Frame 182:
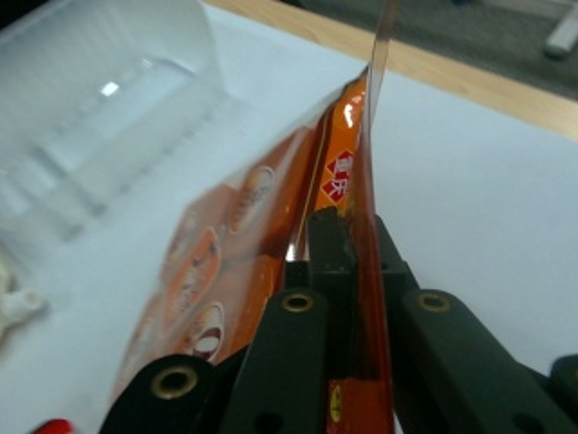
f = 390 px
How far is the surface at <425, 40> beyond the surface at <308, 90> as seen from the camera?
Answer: Approx. 96.4 centimetres
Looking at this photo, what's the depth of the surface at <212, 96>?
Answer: Approx. 36.0 centimetres
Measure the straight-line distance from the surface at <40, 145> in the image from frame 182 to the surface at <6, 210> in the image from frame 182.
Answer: Approx. 7.4 centimetres
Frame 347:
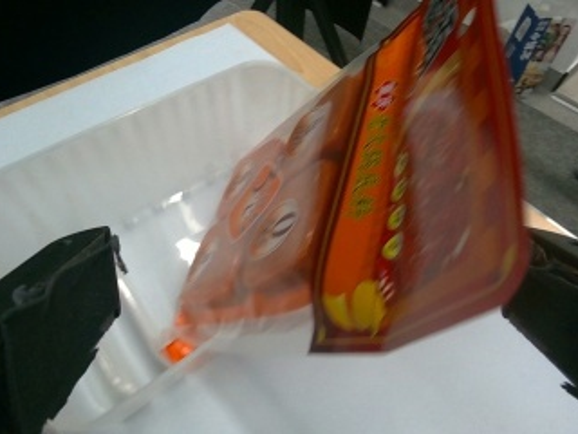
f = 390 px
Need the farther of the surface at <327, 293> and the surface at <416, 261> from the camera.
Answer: The surface at <327, 293>
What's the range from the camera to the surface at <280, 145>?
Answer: Approx. 25.5 centimetres
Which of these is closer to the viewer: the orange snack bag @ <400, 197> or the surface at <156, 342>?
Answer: The orange snack bag @ <400, 197>
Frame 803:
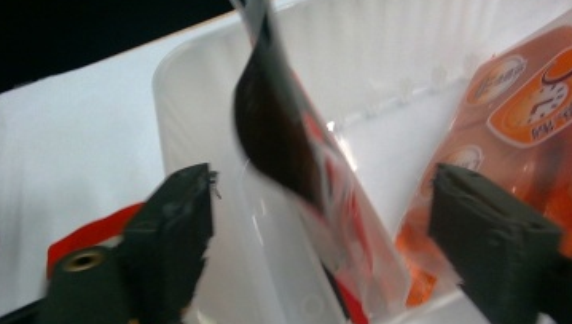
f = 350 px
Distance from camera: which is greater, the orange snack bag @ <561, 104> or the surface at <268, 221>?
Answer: The surface at <268, 221>
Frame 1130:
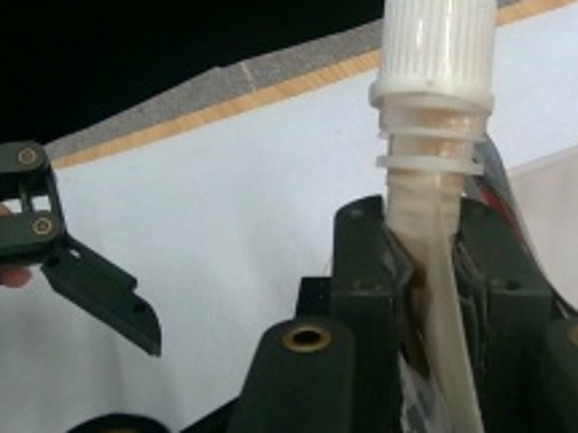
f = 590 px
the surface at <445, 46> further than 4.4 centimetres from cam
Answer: Yes
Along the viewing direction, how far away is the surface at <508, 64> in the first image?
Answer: Approx. 120.6 centimetres
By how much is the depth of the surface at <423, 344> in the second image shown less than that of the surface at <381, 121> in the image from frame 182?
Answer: 6.3 centimetres
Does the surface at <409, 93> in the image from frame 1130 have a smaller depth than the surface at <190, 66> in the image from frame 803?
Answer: Yes
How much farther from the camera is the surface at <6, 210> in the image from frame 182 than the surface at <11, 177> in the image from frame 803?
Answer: 9.3 centimetres
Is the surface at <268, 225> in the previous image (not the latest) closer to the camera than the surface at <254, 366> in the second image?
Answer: Yes
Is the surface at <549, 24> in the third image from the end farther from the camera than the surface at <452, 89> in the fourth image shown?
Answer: Yes
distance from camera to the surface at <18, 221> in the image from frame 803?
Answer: Approx. 24.5 centimetres
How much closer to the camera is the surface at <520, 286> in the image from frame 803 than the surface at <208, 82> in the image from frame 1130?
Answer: 121.9 centimetres
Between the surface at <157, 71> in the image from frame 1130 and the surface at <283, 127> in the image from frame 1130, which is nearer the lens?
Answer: The surface at <283, 127> in the image from frame 1130
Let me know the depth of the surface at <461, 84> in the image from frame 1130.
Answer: Approx. 8.2 centimetres
